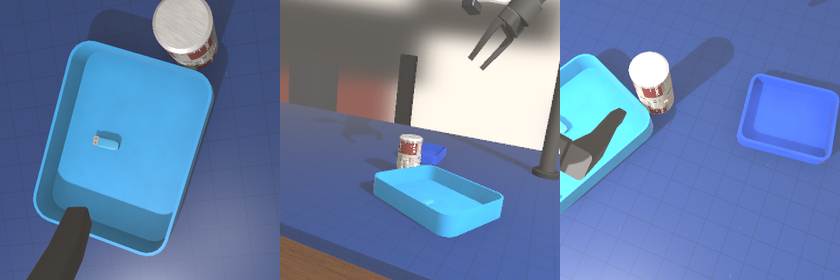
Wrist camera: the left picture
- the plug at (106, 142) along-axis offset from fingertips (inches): 11.8
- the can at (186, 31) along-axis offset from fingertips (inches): 10.0
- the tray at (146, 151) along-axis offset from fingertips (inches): 11.5
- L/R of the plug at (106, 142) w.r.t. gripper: left
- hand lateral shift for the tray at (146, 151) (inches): 2.3 left
